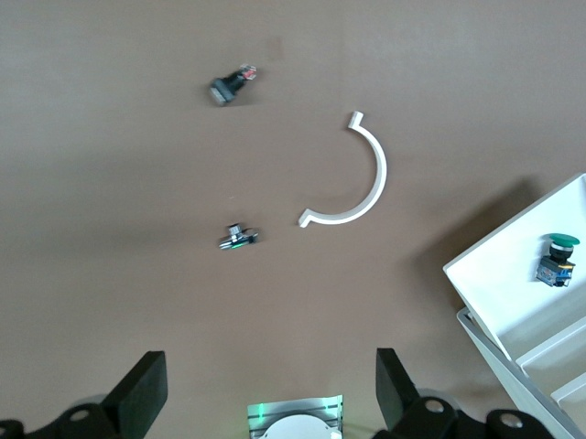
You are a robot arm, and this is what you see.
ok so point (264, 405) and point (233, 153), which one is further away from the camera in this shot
point (264, 405)
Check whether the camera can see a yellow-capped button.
no
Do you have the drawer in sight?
yes
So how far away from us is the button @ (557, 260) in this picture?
0.533 m
